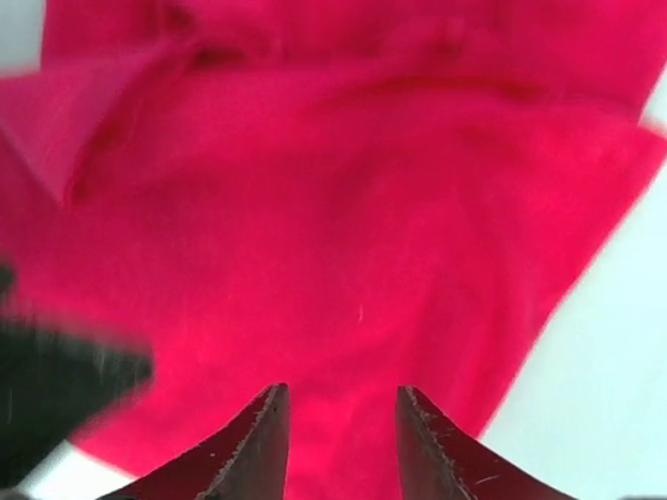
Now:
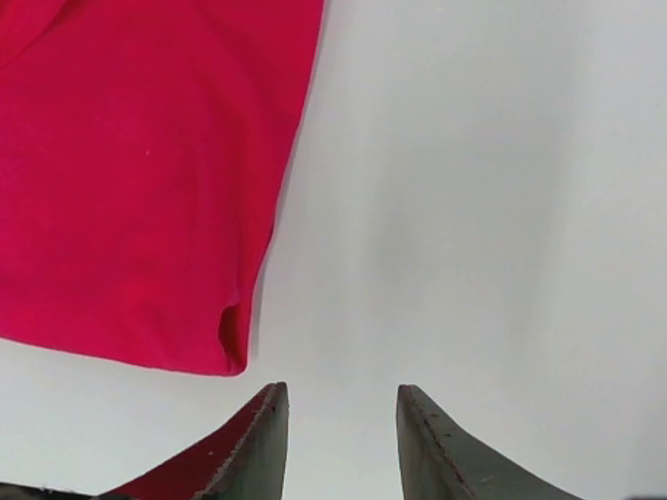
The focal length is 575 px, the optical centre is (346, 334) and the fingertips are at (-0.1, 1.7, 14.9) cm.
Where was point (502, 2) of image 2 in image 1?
out of view
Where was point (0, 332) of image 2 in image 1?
[122, 469]
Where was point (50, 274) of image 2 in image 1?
[202, 418]
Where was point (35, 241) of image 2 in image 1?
[191, 377]
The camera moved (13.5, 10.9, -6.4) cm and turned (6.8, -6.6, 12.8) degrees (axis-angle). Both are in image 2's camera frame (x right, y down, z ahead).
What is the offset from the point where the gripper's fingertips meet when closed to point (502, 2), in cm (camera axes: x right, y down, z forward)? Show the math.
In image 1: out of view, so can't triangulate
Depth by eye ≈ 27.7 cm
Right of the camera ≈ 7.6 cm
Down from the camera ≈ -16.3 cm
Offset = (right, down, depth) − fingertips = (7.6, -16.3, 27.7) − (-0.1, 1.7, 14.9) = (7.7, -18.0, 12.8) cm
Between the fingers? no
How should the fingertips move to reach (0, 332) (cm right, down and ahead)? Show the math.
In image 1: (122, 469)
Lens distortion: small
Without the rotation = (122, 469) rotated by (-6.8, 6.6, -12.8) degrees = (230, 577)
Parallax in y = 577 − 332 = 245 px
Pixels from centre = 577 − 334 = 243 px
Depth = (focal length × move down − pixels from centre × move ahead) / parallax = (575 × 10.9 − 243 × (-6.4)) / 245 = (6267.5 − (-1555.2)) / 245 = 7822.7 / 245 = 31.9 cm
Right of the camera ≈ -19.4 cm
Down from the camera ≈ -0.1 cm
Offset = (right, down, depth) − fingertips = (-19.4, -0.1, 31.9) − (-0.1, 1.7, 14.9) = (-19.3, -1.8, 17.0) cm
Between the fingers? no
